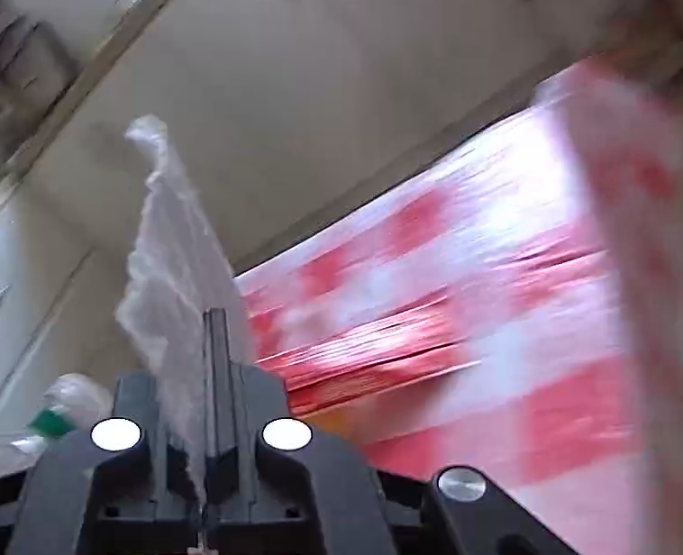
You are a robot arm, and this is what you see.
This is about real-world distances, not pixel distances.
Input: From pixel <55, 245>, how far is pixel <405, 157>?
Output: 1.14 metres.
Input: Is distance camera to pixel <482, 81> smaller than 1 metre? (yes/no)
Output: No.
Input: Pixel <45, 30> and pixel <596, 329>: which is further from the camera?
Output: Pixel <45, 30>.
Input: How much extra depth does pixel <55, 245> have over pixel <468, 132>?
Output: 0.33 metres.
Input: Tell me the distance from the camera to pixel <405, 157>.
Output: 1.39 metres.
